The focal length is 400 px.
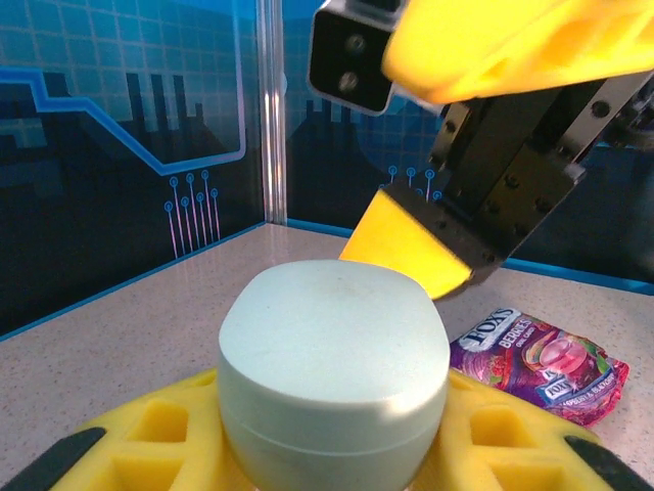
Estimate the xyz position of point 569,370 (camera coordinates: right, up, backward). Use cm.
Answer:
(22.0, -11.4, -35.6)

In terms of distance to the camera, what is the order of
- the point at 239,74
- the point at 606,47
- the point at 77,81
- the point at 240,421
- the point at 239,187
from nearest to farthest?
the point at 240,421 → the point at 606,47 → the point at 77,81 → the point at 239,74 → the point at 239,187

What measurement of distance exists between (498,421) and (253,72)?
0.848m

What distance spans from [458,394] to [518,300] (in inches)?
21.42

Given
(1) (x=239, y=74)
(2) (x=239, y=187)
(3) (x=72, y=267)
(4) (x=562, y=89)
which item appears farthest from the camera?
(2) (x=239, y=187)

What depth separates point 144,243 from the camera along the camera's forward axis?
651mm

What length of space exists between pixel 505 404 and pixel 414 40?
0.222ft

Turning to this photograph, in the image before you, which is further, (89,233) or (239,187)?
(239,187)

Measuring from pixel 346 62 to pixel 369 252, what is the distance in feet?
0.280

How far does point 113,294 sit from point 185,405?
57.2 centimetres

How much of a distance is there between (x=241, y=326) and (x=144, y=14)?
676 millimetres

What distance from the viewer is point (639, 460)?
1.017ft

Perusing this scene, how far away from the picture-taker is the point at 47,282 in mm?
528

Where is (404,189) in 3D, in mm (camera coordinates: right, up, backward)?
(38, 27, -193)

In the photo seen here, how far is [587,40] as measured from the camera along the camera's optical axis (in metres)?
0.075

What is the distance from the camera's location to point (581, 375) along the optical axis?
352mm

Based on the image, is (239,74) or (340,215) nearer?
(239,74)

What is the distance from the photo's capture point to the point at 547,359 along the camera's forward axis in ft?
1.205

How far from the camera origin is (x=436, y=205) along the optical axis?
0.629 feet

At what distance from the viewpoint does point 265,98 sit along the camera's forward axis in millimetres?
831

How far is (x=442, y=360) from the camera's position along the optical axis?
0.197 ft

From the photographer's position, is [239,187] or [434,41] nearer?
[434,41]

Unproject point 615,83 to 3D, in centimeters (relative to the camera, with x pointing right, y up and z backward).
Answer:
(9.1, 5.1, -12.4)
